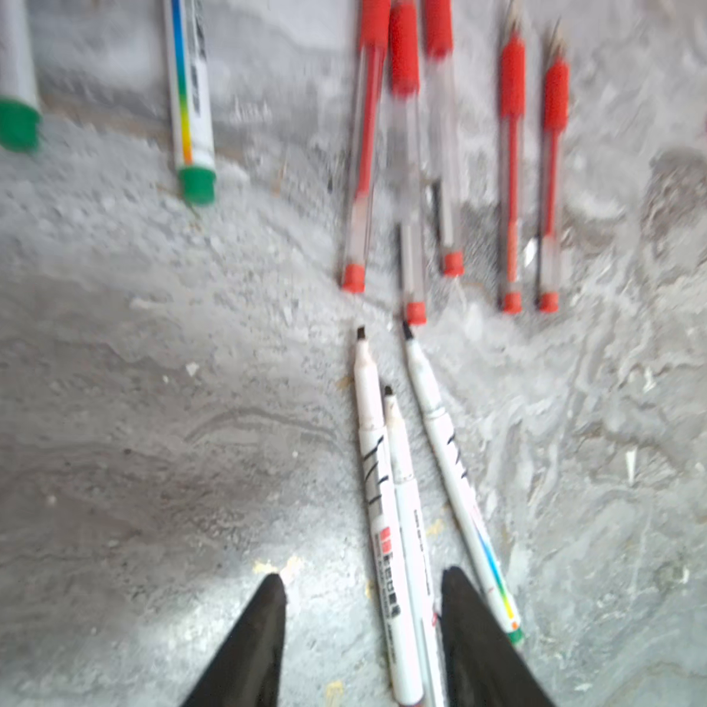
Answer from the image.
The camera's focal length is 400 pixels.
Robot self-check: advance 1.2 inches in gripper direction; still short of the green cap near 15,119?
=> Yes
What planar move lines the claw up with the white marker near 6,45, no forward motion?
=> 3.2 inches left / 4.3 inches up
How far must the fingertips go to be at the white pen near 439,423?
=> ~2.9 inches
Determine if the end effector, advanced 5 inches along its pointing direction, would still be short of the white marker near 6,45.
=> No
Move the jaws to point at the green cap near 15,119: how far each way?
=> 3.2 inches left / 3.7 inches up
